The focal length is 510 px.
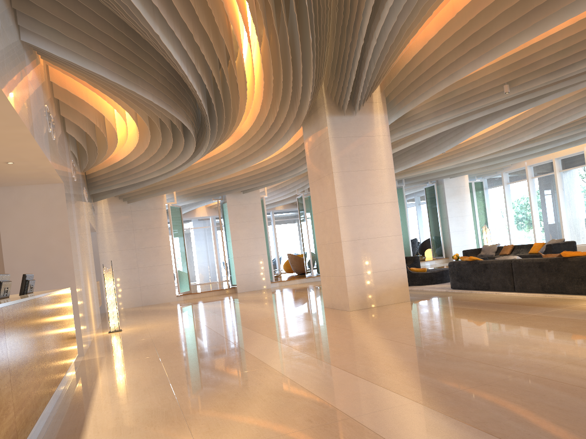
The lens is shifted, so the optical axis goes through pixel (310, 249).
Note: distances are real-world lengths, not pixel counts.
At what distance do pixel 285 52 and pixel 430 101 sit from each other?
11.6 ft

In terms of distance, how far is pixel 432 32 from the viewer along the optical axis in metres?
7.09

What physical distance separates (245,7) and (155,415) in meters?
5.39

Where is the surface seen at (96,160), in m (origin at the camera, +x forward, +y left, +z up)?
(12.11, 5.10, 2.10)

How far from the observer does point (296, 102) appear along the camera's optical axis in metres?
8.69

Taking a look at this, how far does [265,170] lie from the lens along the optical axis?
15.4 meters

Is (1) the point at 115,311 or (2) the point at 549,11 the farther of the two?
(1) the point at 115,311

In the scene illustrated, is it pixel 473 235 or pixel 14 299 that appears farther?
pixel 473 235

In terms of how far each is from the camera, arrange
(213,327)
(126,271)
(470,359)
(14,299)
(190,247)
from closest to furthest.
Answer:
(14,299) < (470,359) < (213,327) < (126,271) < (190,247)

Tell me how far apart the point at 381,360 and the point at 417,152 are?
11508 mm

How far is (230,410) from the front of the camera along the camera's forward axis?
3886 mm

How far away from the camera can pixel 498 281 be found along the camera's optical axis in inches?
360

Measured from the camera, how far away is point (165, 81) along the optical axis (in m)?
7.28

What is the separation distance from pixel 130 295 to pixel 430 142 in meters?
10.8

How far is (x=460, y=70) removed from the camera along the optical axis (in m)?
7.76

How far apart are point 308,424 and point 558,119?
11.7 meters

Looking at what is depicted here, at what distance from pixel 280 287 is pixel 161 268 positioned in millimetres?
4165

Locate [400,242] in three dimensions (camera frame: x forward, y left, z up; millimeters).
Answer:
(9462, -1673, 114)

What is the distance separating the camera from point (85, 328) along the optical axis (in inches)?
326

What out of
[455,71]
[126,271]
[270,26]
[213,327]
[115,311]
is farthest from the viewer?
[126,271]

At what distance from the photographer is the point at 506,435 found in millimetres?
2793

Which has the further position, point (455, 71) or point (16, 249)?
point (455, 71)

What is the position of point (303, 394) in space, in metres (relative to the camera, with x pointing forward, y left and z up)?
(4.09, 0.06, -1.18)
